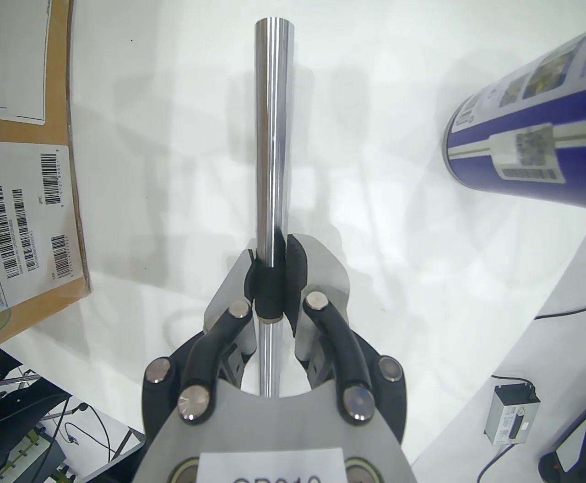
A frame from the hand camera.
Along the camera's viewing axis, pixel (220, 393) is 0.067 m out.
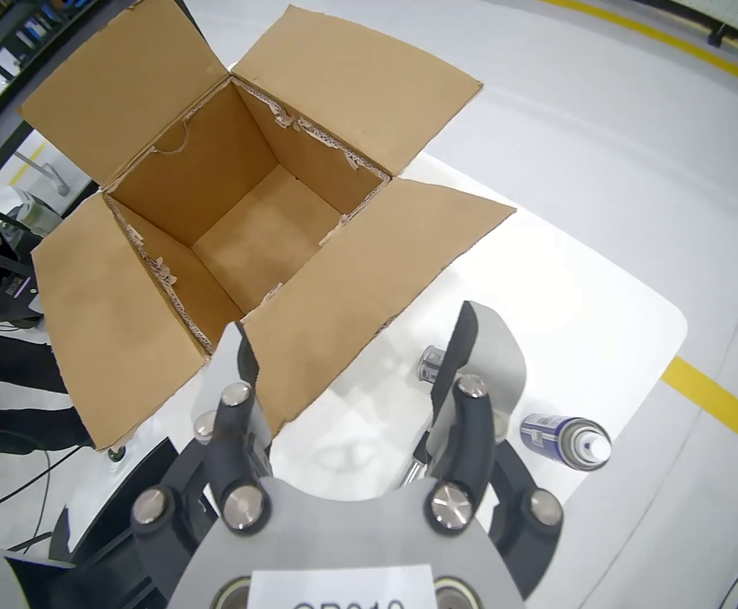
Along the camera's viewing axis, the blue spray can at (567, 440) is 0.226 m out.
